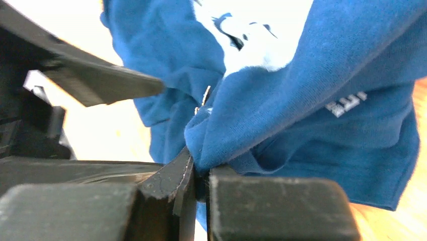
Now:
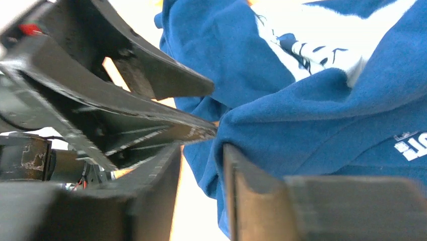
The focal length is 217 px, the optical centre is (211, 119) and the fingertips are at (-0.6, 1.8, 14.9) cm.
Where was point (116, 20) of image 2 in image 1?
[27, 28]
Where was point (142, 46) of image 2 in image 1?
[68, 54]
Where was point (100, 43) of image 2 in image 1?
[14, 58]
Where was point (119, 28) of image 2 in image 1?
[31, 38]
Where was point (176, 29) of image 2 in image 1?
[120, 26]
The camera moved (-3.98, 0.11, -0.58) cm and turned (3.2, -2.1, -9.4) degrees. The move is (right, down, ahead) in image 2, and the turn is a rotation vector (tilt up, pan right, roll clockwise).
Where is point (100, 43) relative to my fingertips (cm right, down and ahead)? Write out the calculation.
Match in image 1: (14, 58)
Lens distortion: small
With the camera's turn undone = (14, 58) rotated by (-3.2, 2.1, 9.4) degrees = (42, 43)
Disparity in x = 42 - 100 = -58 px
Pixels from centre = 42 - 211 = -169 px
Depth = (focal length × move right - pixels from centre × move ahead) / disparity = (217 × (-3.98) - (-169) × (-0.58)) / (-58) = (-863.66 - 98.02) / (-58) = -961.68 / (-58) = 16.6 cm
Right of the camera = (x - centre x) × depth / focal length = (100 - 211) × 16.6 / 217 = -8.5 cm
Down from the camera = (y - centre y) × depth / focal length = (43 - 119) × 16.6 / 217 = -5.8 cm
Offset = (right, down, depth) - fingertips = (-8.5, -5.8, 16.6) - (-0.6, 1.8, 14.9) = (-7.9, -7.6, 1.7) cm
Would closing now pinch that exact spot? no
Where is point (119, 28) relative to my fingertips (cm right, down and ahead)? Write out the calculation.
Match in image 1: (31, 38)
Lens distortion: small
With the camera's turn undone = (31, 38) rotated by (-3.2, 2.1, 9.4) degrees = (61, 27)
Disparity in x = 61 - 119 = -58 px
Pixels from centre = 61 - 211 = -150 px
Depth = (focal length × move right - pixels from centre × move ahead) / disparity = (217 × (-3.98) - (-150) × (-0.58)) / (-58) = (-863.66 - 87) / (-58) = -950.66 / (-58) = 16.4 cm
Right of the camera ≈ -7.1 cm
Down from the camera ≈ -7.0 cm
Offset = (right, down, depth) - fingertips = (-7.1, -7.0, 16.4) - (-0.6, 1.8, 14.9) = (-6.5, -8.8, 1.5) cm
Would closing now pinch that exact spot? no
